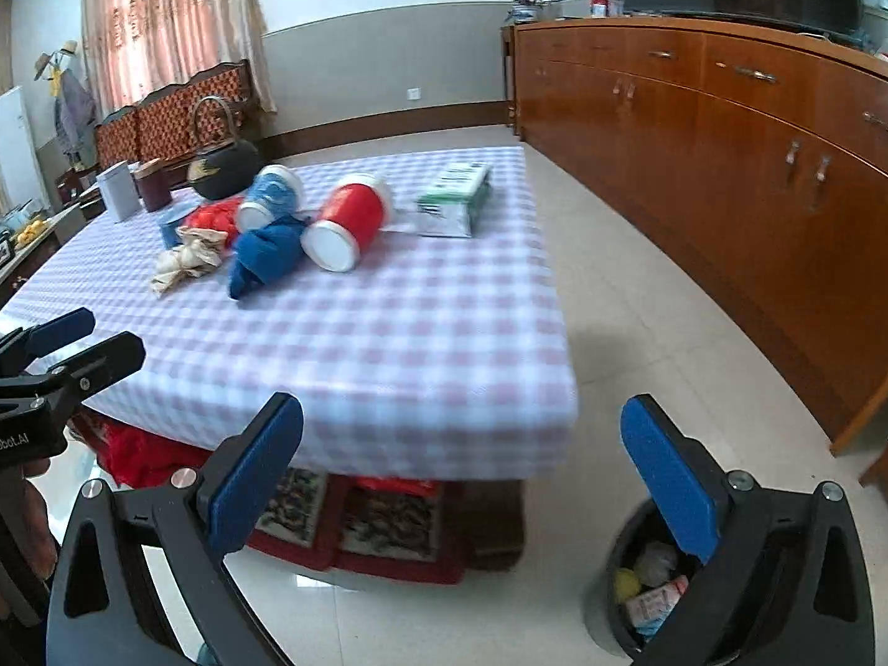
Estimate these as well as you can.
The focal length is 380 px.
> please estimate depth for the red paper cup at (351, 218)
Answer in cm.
32.0 centimetres
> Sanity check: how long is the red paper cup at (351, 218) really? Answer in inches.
3.9 inches
